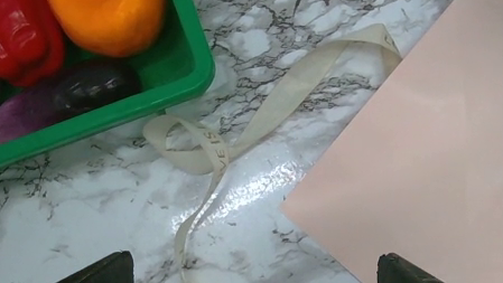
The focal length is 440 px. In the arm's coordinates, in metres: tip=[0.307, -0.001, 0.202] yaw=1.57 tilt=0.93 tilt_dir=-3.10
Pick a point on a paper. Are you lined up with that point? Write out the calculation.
Paper: pixel (478, 169)
Where the gripper would land if lowered vertically: (277, 245)
Error right in the image ≈ 0.151 m
Error up in the image ≈ 0.057 m
Image right, in the arm's axes = (cos(yaw), sin(yaw)) = (cos(1.57), sin(1.57)) = (0.001, 1.000)
Image up, in the arm's axes = (-sin(yaw), cos(yaw)) = (-1.000, 0.001)
Move = error right × image right + error up × image up = 0.151 × (0.001, 1.000) + 0.057 × (-1.000, 0.001) = (-0.057, 0.151) m
New position = tip + move = (0.307, -0.001) + (-0.057, 0.151) = (0.250, 0.150) m
Length of the move = √((-0.057)² + 0.151²) = 0.161 m
Lined up (within 0.02 m)? 0.161 ≥ 0.02, so no
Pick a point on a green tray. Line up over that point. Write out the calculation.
Green tray: pixel (175, 68)
Where the gripper would land if lowered vertically: (277, 245)
Error right in the image ≈ -0.077 m
Error up in the image ≈ 0.135 m
Image right, in the arm's axes = (cos(yaw), sin(yaw)) = (cos(1.57), sin(1.57)) = (0.001, 1.000)
Image up, in the arm's axes = (-sin(yaw), cos(yaw)) = (-1.000, 0.001)
Move = error right × image right + error up × image up = -0.077 × (0.001, 1.000) + 0.135 × (-1.000, 0.001) = (-0.135, -0.077) m
New position = tip + move = (0.307, -0.001) + (-0.135, -0.077) = (0.172, -0.078) m
Length of the move = √((-0.135)² + (-0.077)²) = 0.155 m
Lined up before moving (within 0.02 m)? 0.155 ≥ 0.02, so no
